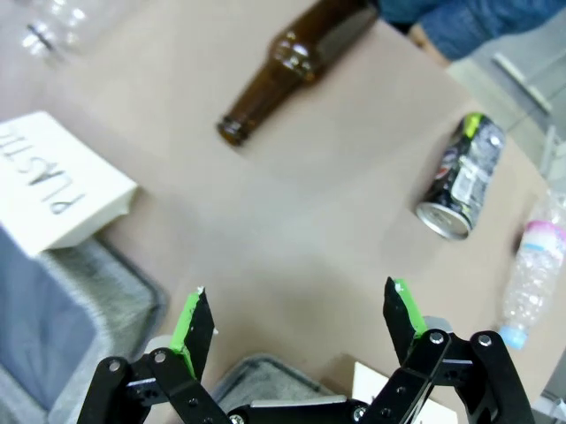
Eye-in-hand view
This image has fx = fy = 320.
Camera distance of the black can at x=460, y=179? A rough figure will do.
Approximately 24cm

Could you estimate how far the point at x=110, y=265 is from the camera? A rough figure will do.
Approximately 21cm

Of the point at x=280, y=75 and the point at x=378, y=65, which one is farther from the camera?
The point at x=378, y=65

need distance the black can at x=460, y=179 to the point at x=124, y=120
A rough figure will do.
Approximately 29cm

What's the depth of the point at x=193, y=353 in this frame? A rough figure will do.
Approximately 11cm

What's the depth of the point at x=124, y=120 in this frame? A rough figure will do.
Approximately 25cm

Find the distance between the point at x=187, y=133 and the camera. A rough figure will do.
Approximately 26cm

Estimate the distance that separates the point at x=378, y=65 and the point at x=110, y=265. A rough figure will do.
Approximately 30cm

